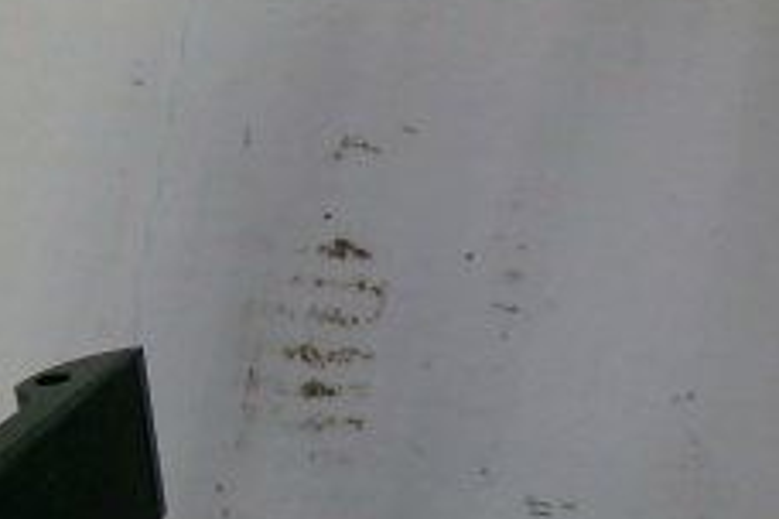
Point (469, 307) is 0 millimetres above the table.
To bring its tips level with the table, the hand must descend 124 millimetres.
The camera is 237 millimetres above the table.
